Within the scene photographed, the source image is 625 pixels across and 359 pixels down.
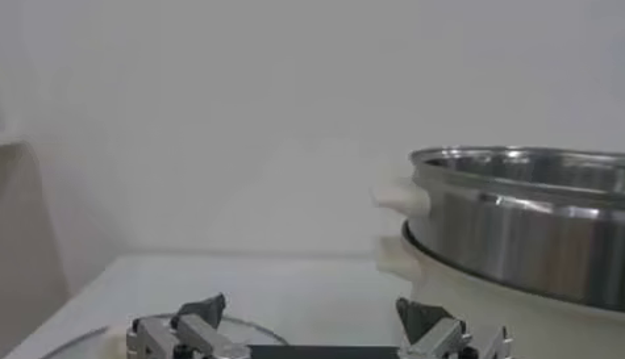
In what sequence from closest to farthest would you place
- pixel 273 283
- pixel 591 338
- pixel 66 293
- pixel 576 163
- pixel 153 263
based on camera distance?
pixel 591 338
pixel 576 163
pixel 273 283
pixel 153 263
pixel 66 293

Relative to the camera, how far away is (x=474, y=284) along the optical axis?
0.322m

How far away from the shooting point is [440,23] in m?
0.691

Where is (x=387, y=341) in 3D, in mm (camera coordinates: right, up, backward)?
(88, -191, -505)

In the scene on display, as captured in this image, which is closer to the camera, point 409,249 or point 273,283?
point 409,249

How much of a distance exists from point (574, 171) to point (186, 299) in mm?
510

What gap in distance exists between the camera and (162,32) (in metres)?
0.683

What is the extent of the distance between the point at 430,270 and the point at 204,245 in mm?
491

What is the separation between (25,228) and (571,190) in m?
0.824

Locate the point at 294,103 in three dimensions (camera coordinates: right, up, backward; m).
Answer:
(-0.031, 0.123, -0.710)

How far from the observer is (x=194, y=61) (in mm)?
693

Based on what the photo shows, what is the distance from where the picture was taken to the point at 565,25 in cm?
69.3

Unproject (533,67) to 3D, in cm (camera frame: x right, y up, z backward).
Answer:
(35.0, 17.7, -70.5)

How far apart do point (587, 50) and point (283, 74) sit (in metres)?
0.474

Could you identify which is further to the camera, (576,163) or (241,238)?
(241,238)

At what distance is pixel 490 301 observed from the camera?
1.033 ft

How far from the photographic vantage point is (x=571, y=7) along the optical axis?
2.261 ft

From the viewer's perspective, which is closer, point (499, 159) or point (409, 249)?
point (409, 249)

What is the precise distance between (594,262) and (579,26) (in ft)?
1.836

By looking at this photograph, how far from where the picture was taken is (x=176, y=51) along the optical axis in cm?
69.0

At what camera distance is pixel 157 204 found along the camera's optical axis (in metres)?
0.739

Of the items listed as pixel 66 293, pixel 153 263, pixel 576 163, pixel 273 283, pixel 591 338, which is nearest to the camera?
pixel 591 338

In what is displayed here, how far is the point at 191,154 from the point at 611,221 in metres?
0.599
